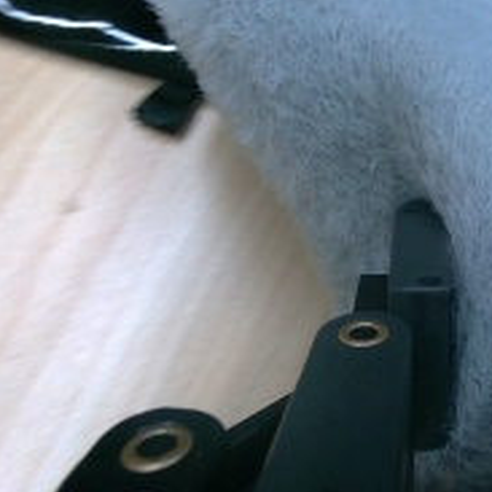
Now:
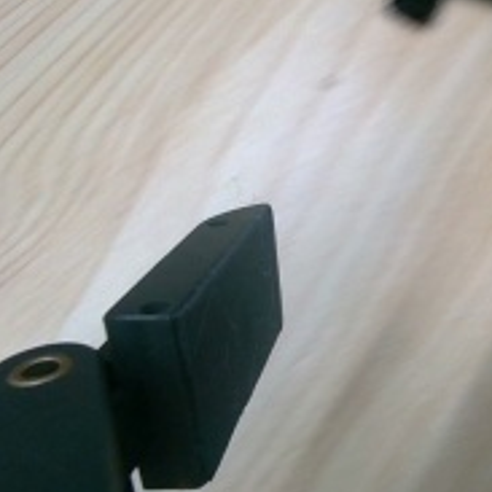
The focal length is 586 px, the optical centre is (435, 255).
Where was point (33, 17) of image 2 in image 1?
out of view
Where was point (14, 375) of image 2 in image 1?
on the gripper
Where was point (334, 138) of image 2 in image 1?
[76, 268]
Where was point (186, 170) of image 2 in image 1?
out of view
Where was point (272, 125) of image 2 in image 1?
[5, 261]
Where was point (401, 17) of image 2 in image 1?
[152, 127]
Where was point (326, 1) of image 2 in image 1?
[68, 115]
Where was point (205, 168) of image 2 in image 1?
out of view
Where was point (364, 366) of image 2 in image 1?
out of view
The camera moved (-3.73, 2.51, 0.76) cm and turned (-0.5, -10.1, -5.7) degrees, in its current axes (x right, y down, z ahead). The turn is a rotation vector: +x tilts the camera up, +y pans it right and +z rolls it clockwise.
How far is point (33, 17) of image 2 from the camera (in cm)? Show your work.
Match in image 1: out of view, so can't triangulate
Estimated depth ≈ 16.3 cm
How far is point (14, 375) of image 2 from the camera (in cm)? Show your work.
Match in image 1: it moves with the camera, so can't triangulate
Estimated depth ≈ 6.8 cm
